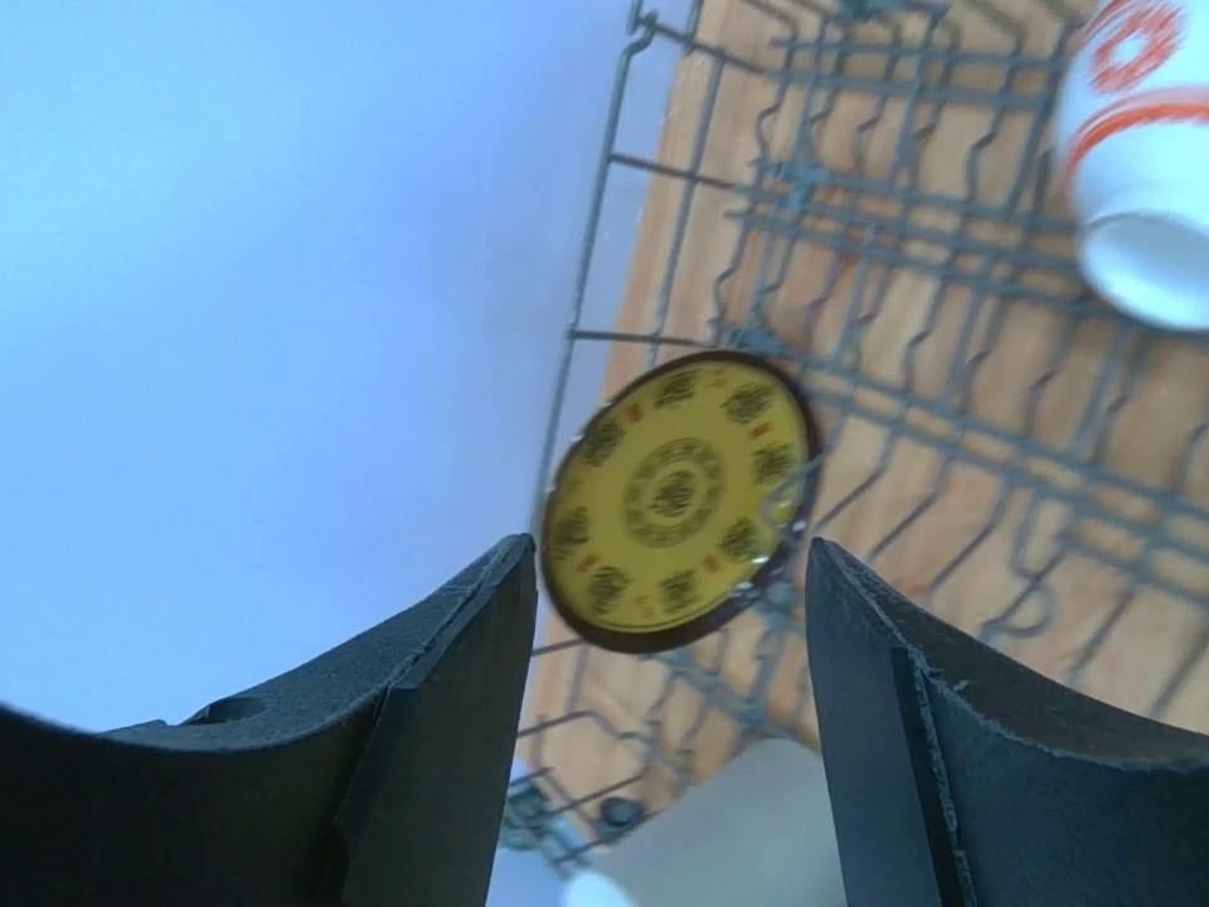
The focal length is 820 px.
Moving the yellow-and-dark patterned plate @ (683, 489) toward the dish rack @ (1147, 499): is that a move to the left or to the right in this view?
right

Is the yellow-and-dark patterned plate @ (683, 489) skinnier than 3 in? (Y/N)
N

